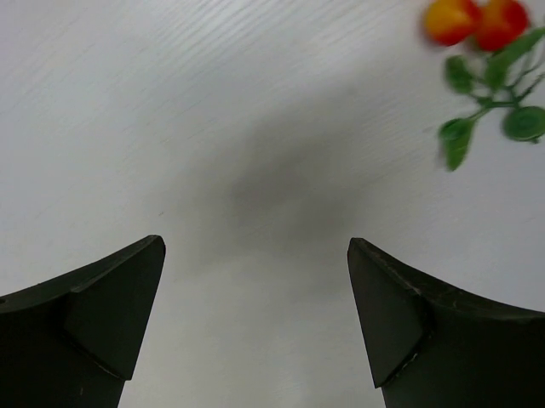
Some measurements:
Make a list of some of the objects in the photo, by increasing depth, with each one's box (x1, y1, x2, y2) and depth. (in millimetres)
red yellow fruit: [474, 0, 530, 52]; 161 mm
red yellow fruit: [424, 0, 482, 46]; 164 mm
green plastic leaf sprig: [438, 27, 545, 171]; 191 mm

